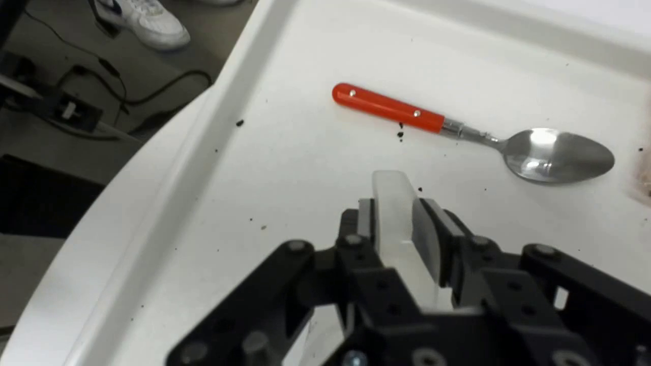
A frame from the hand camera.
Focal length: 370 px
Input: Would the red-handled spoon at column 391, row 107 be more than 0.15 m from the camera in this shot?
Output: Yes.
